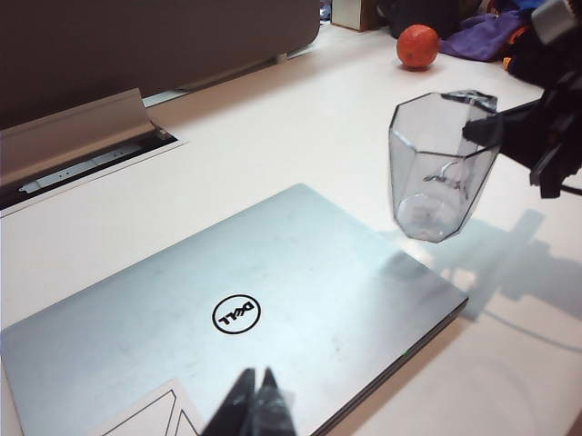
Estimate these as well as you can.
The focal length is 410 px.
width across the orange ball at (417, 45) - 7.7 cm.
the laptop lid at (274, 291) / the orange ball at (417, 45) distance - 59.3 cm.
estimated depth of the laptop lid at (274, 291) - 35.9 cm.
